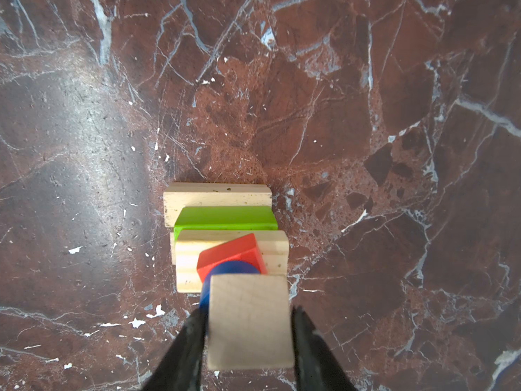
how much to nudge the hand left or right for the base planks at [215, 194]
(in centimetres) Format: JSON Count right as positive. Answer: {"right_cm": -1.8}
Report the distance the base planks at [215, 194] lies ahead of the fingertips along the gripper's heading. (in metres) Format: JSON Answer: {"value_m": 0.081}
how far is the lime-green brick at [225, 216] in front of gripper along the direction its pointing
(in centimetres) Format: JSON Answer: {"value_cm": 6.1}
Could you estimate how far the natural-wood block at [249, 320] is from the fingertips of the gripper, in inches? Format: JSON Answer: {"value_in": 0.4}
